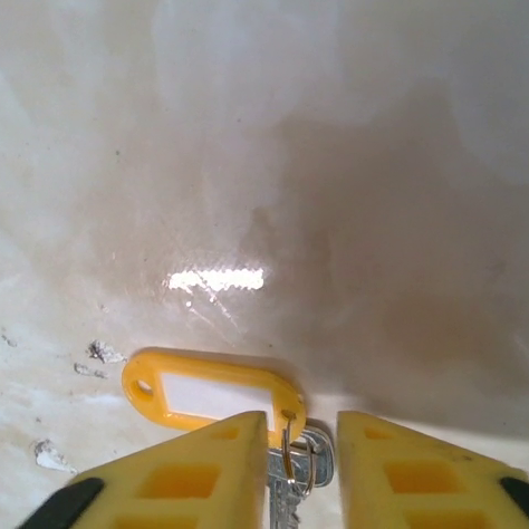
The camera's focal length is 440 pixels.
A person faces the camera. To push the yellow tag at <211, 393> toward the metal key at <297, 468>, which way should they slide it, their right or left? left
From the viewpoint of someone looking back toward the camera, is the metal key at <297, 468> left of the yellow tag at <211, 393>? yes
